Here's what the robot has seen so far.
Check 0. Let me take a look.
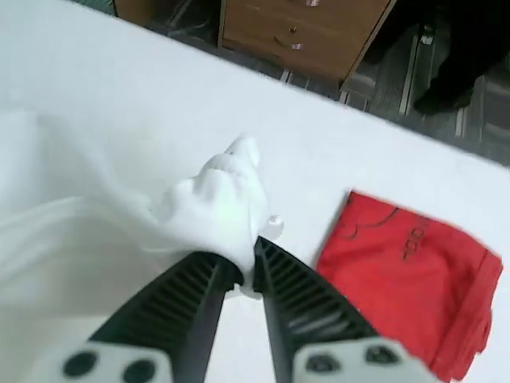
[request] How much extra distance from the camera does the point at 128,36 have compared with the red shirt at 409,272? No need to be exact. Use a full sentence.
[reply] Relative to the camera, the point at 128,36 is deeper than the red shirt at 409,272 by 0.11 m.
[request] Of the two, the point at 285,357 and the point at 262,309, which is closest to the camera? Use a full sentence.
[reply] Of the two, the point at 285,357 and the point at 262,309, the one nearest the camera is the point at 285,357.
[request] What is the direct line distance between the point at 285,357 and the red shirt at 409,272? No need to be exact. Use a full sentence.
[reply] Going straight from the point at 285,357 to the red shirt at 409,272 covers 0.32 m.
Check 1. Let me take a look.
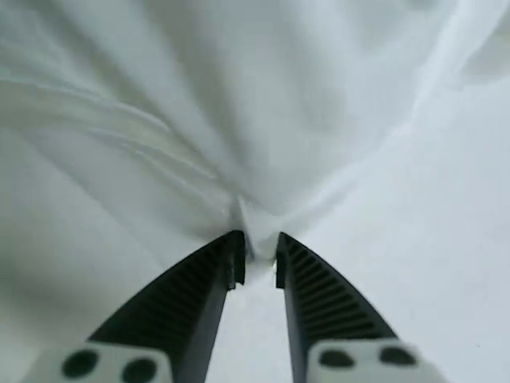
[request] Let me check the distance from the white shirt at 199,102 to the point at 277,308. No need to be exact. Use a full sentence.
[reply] The 3D distance between the white shirt at 199,102 and the point at 277,308 comes to 0.09 m.
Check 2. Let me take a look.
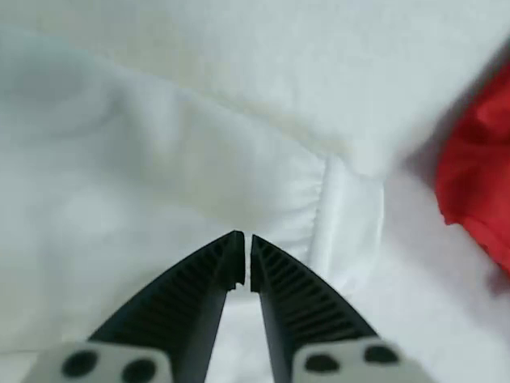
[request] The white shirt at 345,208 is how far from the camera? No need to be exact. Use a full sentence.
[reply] The white shirt at 345,208 has a depth from the camera of 0.17 m.
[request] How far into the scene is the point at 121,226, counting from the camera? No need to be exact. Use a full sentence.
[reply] From the lens, the point at 121,226 is about 0.16 m away.
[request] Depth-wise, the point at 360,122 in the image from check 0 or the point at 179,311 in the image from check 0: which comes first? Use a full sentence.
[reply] Of the point at 360,122 in the image from check 0 and the point at 179,311 in the image from check 0, nearest the camera position is the point at 179,311 in the image from check 0.
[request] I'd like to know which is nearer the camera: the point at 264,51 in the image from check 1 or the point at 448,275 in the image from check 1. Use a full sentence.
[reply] Looking at the point at 264,51 in the image from check 1 and the point at 448,275 in the image from check 1, what sits nearer the lens is the point at 264,51 in the image from check 1.
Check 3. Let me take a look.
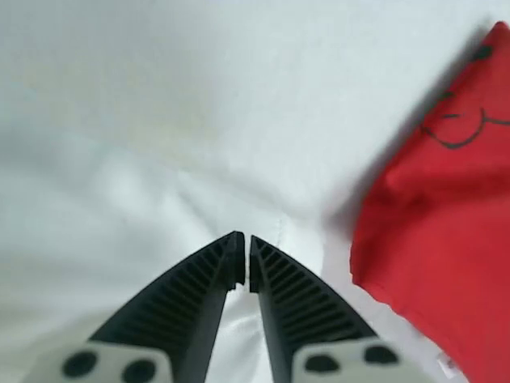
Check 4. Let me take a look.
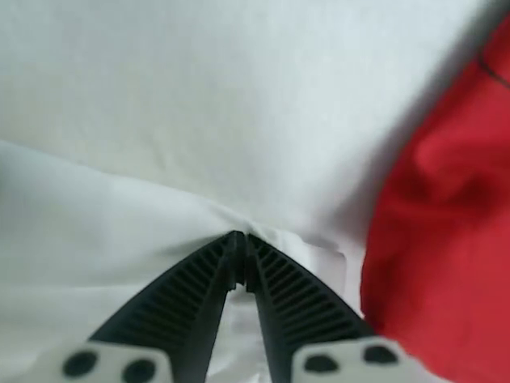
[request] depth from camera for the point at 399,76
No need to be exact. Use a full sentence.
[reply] From where the picture was taken, the point at 399,76 is about 0.11 m away.
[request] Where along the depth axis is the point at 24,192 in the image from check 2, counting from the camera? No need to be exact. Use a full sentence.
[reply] The image puts the point at 24,192 in the image from check 2 at a depth of 0.15 m.
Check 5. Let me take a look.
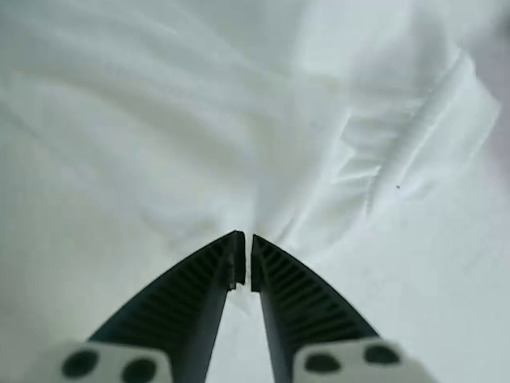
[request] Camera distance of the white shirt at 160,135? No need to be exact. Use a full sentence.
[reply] The white shirt at 160,135 is at a depth of 0.15 m.
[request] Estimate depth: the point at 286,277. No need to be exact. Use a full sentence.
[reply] Judging by eye, the point at 286,277 is 0.11 m from the camera.
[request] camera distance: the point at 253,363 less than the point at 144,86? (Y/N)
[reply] N
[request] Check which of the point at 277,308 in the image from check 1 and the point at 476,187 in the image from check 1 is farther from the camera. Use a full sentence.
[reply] Ranking the point at 277,308 in the image from check 1 and the point at 476,187 in the image from check 1 by depth, the farther comes out as the point at 277,308 in the image from check 1.
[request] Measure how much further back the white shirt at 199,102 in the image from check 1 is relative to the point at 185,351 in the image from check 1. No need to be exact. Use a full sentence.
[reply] Relative to the point at 185,351 in the image from check 1, the white shirt at 199,102 in the image from check 1 is further back by 0.04 m.
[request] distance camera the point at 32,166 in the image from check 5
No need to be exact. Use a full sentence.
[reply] The distance between the lens and the point at 32,166 in the image from check 5 is 0.15 m.
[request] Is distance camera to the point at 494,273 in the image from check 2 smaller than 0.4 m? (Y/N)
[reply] Y
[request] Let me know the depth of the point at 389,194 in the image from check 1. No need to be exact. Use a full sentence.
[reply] The image puts the point at 389,194 in the image from check 1 at a depth of 0.13 m.
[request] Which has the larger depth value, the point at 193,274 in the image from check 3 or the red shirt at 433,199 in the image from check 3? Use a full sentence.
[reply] From the camera's viewpoint, the farther of the point at 193,274 in the image from check 3 and the red shirt at 433,199 in the image from check 3 is the red shirt at 433,199 in the image from check 3.
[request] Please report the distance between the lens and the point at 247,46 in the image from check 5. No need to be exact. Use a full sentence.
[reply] The point at 247,46 in the image from check 5 is at a depth of 0.14 m.
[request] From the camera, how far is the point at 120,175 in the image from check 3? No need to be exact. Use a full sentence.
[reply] The range from the camera to the point at 120,175 in the image from check 3 is 0.17 m.
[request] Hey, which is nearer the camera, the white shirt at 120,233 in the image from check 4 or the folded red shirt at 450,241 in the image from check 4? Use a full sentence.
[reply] Of the white shirt at 120,233 in the image from check 4 and the folded red shirt at 450,241 in the image from check 4, the lower depth value goes to the folded red shirt.
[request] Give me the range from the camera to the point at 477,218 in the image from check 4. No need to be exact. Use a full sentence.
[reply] The point at 477,218 in the image from check 4 is at a depth of 0.09 m.
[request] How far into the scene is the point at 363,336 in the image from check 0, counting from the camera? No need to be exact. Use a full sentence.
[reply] The point at 363,336 in the image from check 0 is at a depth of 0.08 m.
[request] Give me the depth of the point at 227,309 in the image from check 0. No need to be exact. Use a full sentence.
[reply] Measured from the camera, the point at 227,309 in the image from check 0 is 0.35 m away.
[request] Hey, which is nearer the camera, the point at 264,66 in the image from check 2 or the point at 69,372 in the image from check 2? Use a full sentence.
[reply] Of the point at 264,66 in the image from check 2 and the point at 69,372 in the image from check 2, the shallower in depth is the point at 69,372 in the image from check 2.
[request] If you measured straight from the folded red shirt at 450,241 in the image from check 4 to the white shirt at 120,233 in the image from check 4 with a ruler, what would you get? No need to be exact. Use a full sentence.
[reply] The direct distance between the folded red shirt at 450,241 in the image from check 4 and the white shirt at 120,233 in the image from check 4 works out to 0.10 m.
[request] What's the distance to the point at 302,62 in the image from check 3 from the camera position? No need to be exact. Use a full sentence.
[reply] Measured from the camera, the point at 302,62 in the image from check 3 is 0.17 m away.
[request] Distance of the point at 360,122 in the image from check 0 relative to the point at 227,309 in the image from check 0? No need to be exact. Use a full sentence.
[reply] From the point at 227,309 in the image from check 0 to the point at 360,122 in the image from check 0 it is 0.28 m.
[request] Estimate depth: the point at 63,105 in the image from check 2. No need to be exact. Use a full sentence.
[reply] The camera sees the point at 63,105 in the image from check 2 at a depth of 0.15 m.
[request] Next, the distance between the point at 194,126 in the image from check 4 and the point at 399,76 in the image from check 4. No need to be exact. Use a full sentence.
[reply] Measured point to point, the point at 194,126 in the image from check 4 and the point at 399,76 in the image from check 4 are 0.07 m apart.
